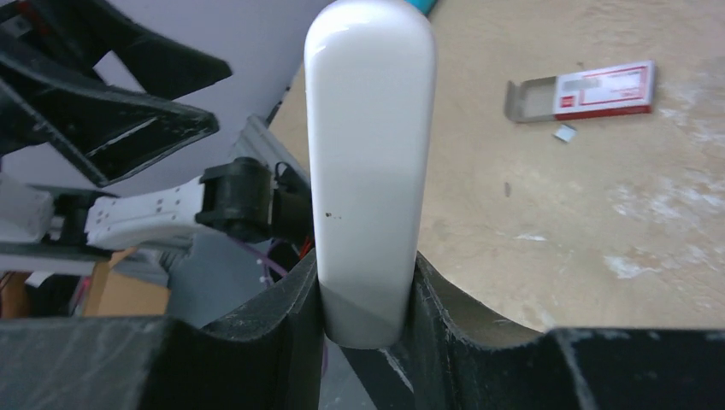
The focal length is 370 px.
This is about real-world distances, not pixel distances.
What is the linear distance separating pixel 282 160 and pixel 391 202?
0.534m

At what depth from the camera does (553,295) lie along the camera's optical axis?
0.299 meters

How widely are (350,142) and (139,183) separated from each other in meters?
0.705

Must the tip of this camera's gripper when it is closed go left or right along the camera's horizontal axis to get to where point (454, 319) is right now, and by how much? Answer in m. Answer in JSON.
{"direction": "right", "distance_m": 0.020}

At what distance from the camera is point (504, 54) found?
0.376 meters

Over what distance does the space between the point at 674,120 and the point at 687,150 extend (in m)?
0.026

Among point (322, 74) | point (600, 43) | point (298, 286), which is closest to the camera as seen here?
point (322, 74)

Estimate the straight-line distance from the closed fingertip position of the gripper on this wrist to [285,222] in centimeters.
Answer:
32.4

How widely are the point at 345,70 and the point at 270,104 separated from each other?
0.677 meters

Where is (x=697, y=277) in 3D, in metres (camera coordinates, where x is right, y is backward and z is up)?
(0.218, -0.244, -0.045)

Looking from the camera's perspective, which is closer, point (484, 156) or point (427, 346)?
point (427, 346)

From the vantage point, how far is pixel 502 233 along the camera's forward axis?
33.8 cm

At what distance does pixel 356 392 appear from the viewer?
15.62 inches

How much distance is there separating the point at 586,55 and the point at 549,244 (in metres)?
0.169

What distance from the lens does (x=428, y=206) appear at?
15.63 inches

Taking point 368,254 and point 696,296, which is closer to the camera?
point 368,254

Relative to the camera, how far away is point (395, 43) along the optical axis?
0.237 ft

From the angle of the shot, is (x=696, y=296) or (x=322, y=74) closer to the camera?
(x=322, y=74)

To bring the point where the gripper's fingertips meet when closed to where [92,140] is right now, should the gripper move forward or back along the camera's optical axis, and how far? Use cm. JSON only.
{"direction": "forward", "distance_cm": 8.0}

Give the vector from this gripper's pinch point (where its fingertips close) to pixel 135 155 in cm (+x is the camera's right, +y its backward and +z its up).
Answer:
(-15.2, -9.3, 6.2)

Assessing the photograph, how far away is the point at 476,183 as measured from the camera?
366 mm

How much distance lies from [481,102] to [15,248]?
1.902 feet

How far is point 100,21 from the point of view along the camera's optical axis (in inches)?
10.89

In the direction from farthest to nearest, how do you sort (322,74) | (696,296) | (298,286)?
(696,296), (298,286), (322,74)

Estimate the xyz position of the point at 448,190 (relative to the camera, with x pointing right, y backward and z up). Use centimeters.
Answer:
(8.2, -38.6, 2.1)

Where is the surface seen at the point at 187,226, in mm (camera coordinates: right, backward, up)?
(-208, -422, -19)

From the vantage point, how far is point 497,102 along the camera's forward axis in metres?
0.370
